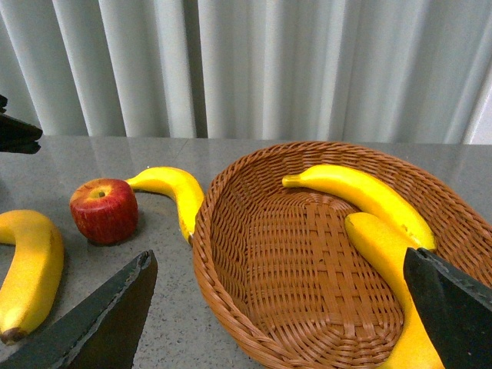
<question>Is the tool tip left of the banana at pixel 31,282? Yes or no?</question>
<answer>No.</answer>
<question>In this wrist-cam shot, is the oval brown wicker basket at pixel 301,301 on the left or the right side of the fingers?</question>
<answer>Right.</answer>
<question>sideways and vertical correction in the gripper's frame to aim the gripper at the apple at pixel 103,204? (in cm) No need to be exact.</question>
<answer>16 cm left; 11 cm down.</answer>
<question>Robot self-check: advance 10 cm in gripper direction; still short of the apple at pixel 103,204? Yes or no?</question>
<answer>Yes.</answer>
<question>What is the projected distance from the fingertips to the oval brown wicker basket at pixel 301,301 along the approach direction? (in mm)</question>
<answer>About 104 mm.</answer>
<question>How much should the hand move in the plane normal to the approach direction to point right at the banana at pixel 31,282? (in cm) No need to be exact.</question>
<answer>19 cm left; 13 cm down.</answer>
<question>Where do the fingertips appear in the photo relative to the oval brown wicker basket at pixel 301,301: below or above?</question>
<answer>Above.</answer>
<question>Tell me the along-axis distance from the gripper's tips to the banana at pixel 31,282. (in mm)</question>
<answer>About 106 mm.</answer>
